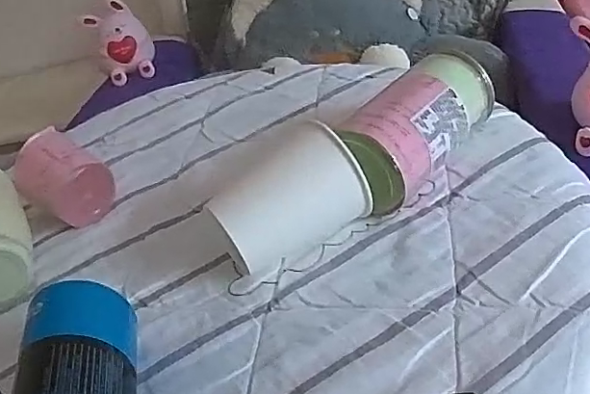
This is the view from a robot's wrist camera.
How long is the white paper cup at (304, 188) physically in inches?
Answer:
3.5 inches
From where this photo was taken, how far away is the grey cat plush in inches?
Answer:
37.3 inches
When you look at this picture and think about how far things are from the camera, which would you say is nearer, the white paper cup at (304, 188) or the pink cup at (58, 175)?
Answer:
the white paper cup
3 inches of clearance, enough for the white paper cup at (304, 188)?
Answer:
yes
